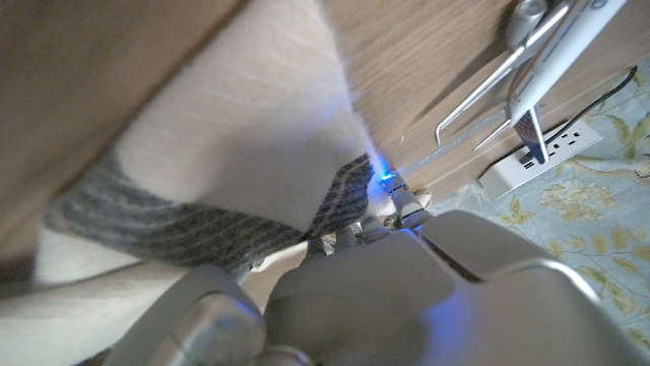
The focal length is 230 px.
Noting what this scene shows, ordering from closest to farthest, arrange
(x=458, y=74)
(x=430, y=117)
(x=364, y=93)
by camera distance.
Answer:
1. (x=364, y=93)
2. (x=458, y=74)
3. (x=430, y=117)

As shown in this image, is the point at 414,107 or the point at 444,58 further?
the point at 414,107

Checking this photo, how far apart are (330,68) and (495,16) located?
0.076 metres

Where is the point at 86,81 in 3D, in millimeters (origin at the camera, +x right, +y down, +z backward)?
(-52, -22, -50)

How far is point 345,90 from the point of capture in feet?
0.287

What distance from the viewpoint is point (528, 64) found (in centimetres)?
11.5

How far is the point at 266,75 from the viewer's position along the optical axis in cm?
6.7

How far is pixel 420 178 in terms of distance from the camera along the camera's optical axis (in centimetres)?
24.6

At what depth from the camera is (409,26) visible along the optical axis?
78mm

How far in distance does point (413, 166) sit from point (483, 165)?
226 millimetres

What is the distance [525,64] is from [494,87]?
0.031m

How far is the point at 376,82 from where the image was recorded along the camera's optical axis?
9.3cm

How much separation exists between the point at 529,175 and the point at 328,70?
417 mm

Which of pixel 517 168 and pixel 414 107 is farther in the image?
pixel 517 168

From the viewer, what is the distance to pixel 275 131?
0.082 m

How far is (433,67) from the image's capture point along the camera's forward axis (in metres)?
0.102

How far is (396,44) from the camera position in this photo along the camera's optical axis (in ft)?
0.269

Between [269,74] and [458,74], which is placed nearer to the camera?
[269,74]

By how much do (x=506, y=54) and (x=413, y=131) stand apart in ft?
0.184

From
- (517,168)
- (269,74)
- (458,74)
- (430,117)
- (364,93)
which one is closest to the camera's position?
(269,74)

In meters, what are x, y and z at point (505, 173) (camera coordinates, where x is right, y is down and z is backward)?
(0.292, -0.022, -0.357)

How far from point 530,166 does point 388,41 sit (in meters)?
0.401

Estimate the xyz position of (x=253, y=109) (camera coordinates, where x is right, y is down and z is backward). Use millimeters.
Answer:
(-21, -23, -72)
